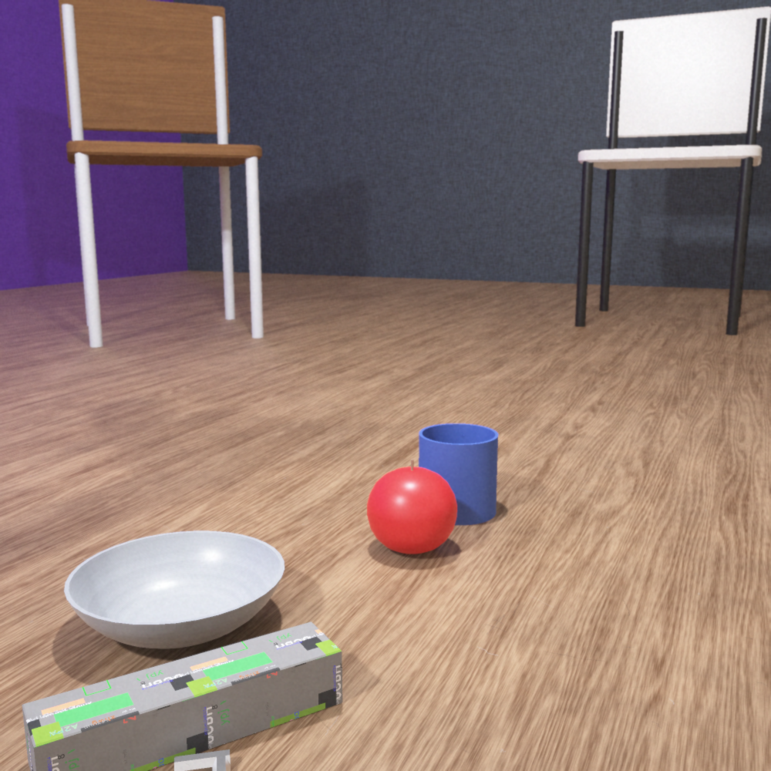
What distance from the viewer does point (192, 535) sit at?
26.88 inches

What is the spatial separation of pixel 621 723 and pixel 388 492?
0.28m

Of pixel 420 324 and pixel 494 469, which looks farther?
pixel 420 324

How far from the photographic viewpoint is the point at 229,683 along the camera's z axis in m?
0.47

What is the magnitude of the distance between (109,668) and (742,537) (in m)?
0.58

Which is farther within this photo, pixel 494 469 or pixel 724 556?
pixel 494 469

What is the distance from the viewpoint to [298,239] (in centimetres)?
398.6

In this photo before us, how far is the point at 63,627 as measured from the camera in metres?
0.61

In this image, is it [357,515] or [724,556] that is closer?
[724,556]

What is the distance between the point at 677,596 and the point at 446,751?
279 mm

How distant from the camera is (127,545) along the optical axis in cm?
66.1

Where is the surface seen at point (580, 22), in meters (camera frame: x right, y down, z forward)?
(0.789, -1.465, 3.265)

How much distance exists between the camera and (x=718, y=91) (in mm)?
2289

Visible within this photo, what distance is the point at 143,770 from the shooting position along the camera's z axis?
45.1cm

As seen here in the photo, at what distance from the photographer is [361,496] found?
88.8 cm

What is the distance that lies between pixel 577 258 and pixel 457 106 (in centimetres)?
85.0

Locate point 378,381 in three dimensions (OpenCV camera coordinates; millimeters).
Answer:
(-14, -8, 1492)

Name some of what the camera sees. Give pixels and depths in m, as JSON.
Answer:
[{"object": "mug", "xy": [464, 466], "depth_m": 0.794}, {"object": "bowl", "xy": [175, 587], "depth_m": 0.659}]
